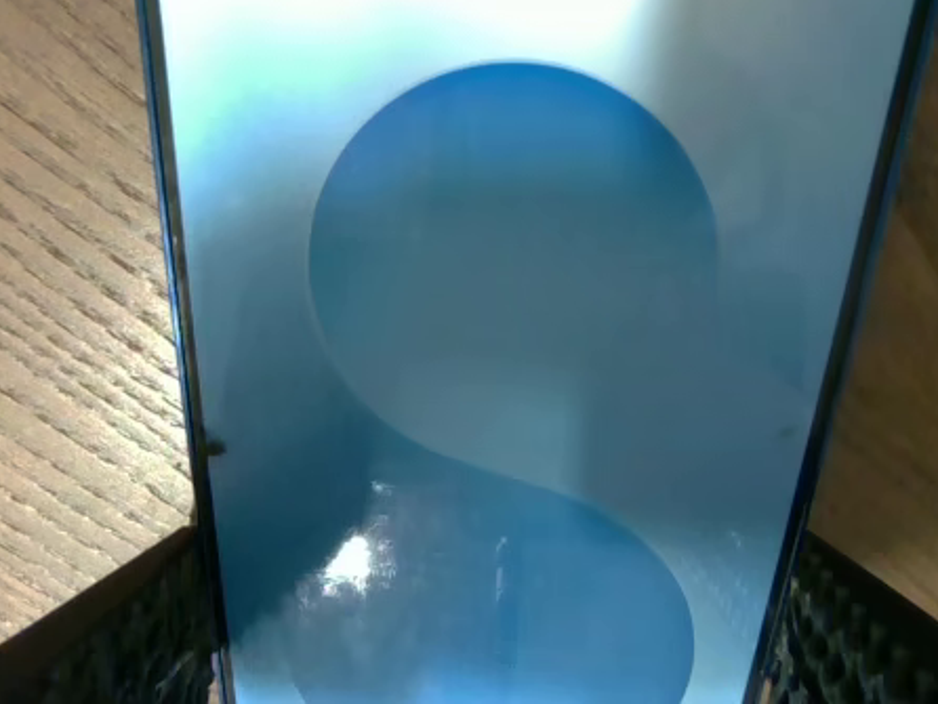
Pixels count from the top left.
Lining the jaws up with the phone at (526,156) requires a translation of 0 cm right and 6 cm up.
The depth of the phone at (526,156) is 7 cm.
